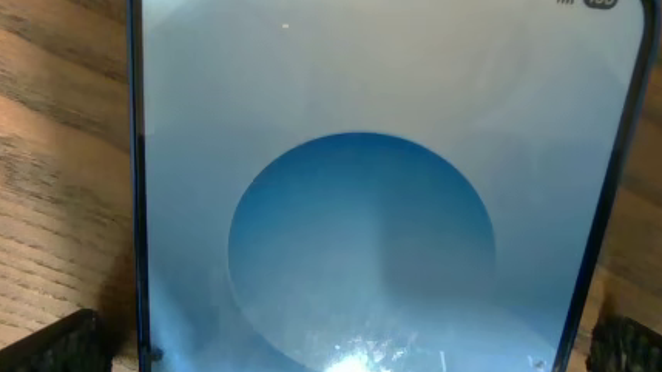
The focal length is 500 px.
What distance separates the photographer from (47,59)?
0.083 meters

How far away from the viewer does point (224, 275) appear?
0.086 m

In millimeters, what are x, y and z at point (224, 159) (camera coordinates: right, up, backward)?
(-17, 4, -79)

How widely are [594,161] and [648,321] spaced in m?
0.039

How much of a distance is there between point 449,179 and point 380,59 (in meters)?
0.022

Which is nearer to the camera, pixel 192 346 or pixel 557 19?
pixel 557 19

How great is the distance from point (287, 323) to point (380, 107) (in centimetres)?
4.1

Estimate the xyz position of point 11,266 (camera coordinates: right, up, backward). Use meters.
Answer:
(-0.060, -0.015, -0.097)

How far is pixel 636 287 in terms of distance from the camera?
9.1cm

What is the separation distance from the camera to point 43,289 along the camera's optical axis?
98mm

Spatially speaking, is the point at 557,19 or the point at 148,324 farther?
the point at 148,324

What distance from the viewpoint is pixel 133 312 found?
0.099 m

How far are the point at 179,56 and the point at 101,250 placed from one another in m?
0.042

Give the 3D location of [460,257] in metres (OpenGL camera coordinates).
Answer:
(0.022, -0.012, -0.083)

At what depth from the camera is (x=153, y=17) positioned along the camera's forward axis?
7.2cm

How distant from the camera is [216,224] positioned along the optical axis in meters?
0.083

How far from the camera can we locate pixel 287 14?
0.071 metres

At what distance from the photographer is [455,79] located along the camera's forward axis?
2.87 inches

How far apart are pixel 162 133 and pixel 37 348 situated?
0.124 ft
